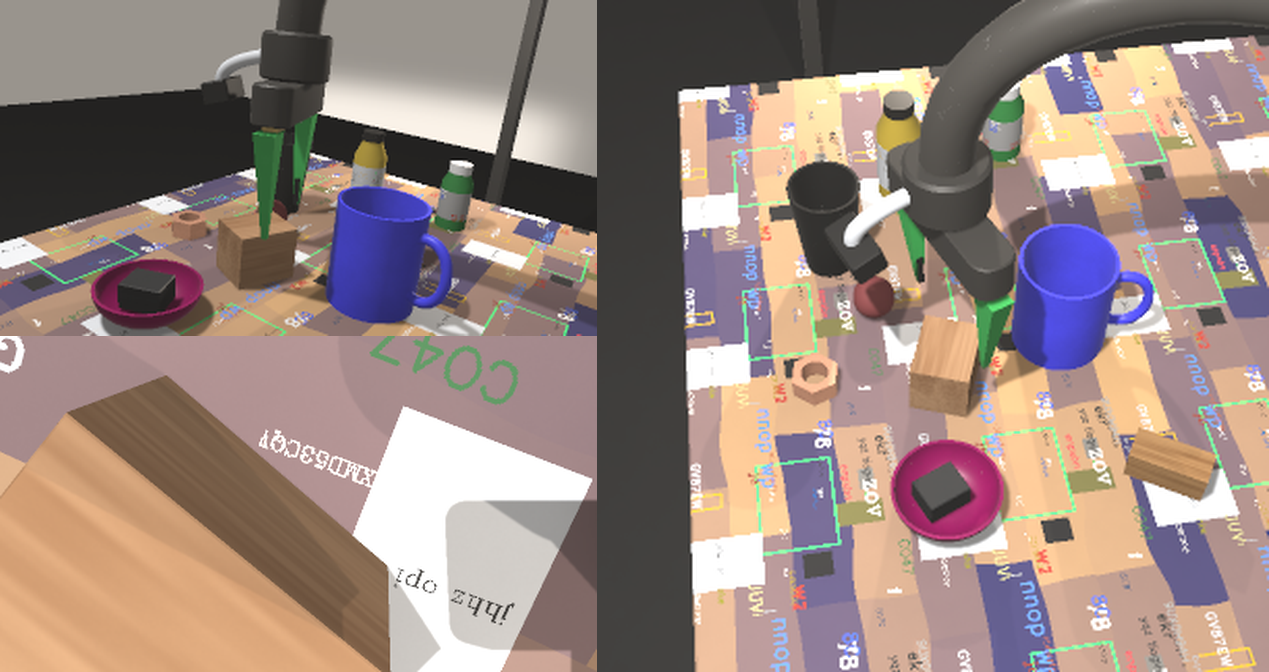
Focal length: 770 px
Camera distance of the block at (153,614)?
12.2 centimeters
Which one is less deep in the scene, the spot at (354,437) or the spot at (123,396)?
the spot at (123,396)
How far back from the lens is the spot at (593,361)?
15.8 centimeters
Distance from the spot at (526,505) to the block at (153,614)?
8.7 centimeters
